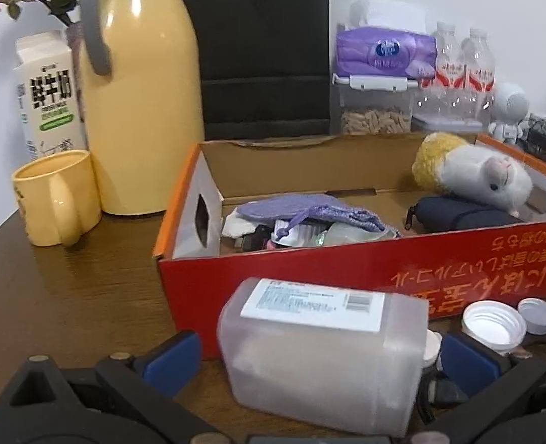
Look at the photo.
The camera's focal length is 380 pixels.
Query: Tell me if the spot at (121, 334) is nearer to the camera than 6 inches. (yes/no)
Result: No
Query: Tell me if the spot at (162, 173) is nearer to the camera than 20 inches. (yes/no)
Result: Yes
Query: Tell me if the spot at (508, 364) is nearer to the camera than 2.1 inches. (yes/no)
Result: No
Query: Tell me if the spot at (64, 8) is nearer to the camera than 30 inches. (yes/no)
Result: Yes
Query: Tell me if the spot at (304, 125) is nearer to the camera than 10 inches. (yes/no)
Result: No
Query: Tell me if the spot at (300, 400) is nearer to the camera than 2 inches. (yes/no)
Result: No
Query: What depth would a depth sensor at the camera report for the spot at (64, 128)?
Result: 17 inches
Query: Quick check: how far is the spot at (64, 8) from the spot at (121, 334)?
Result: 18 inches
